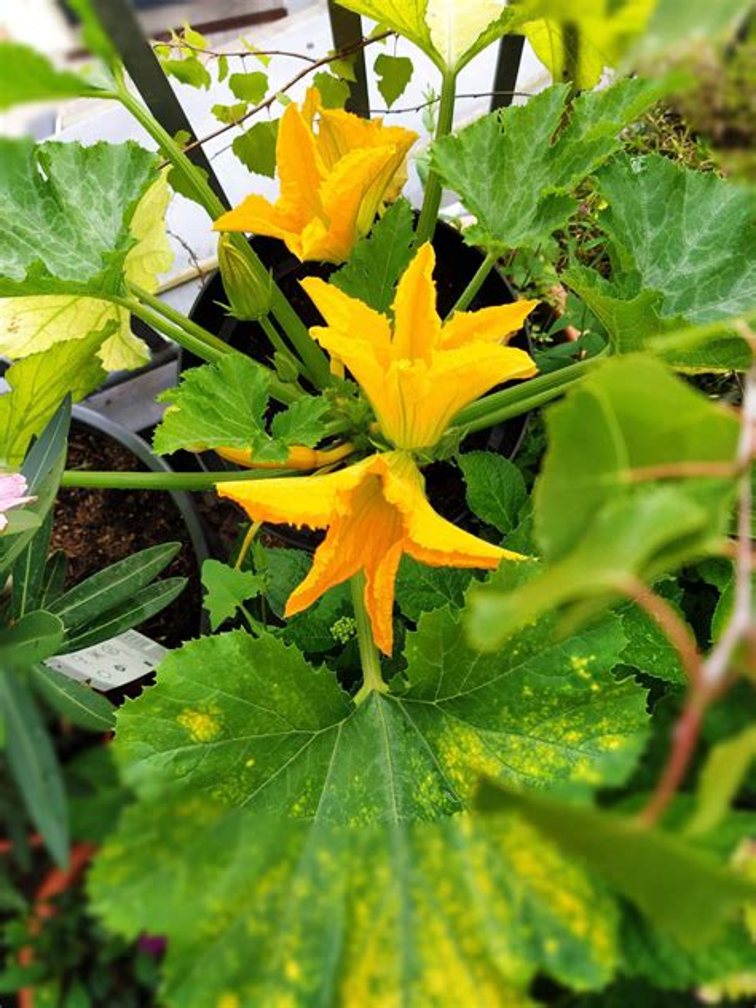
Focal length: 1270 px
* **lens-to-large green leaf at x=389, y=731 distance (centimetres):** 73.5
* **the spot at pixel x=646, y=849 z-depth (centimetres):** 41.9
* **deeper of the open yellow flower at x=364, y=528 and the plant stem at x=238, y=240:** plant stem
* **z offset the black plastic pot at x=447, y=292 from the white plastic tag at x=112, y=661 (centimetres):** 16.1
